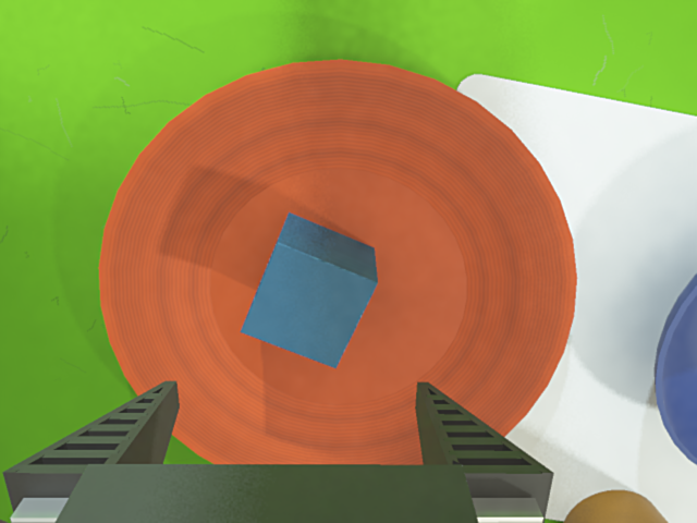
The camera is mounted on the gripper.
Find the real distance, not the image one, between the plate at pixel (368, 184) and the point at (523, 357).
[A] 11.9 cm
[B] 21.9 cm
A
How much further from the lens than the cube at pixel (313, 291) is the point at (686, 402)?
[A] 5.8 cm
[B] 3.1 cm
A
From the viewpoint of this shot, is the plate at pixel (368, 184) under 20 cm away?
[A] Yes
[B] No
B
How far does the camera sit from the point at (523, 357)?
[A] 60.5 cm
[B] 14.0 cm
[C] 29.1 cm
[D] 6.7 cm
C
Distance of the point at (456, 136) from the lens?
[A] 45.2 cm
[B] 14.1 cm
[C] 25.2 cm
C
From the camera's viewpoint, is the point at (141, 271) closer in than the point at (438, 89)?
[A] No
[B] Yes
A
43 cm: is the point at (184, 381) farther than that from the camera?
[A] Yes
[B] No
B
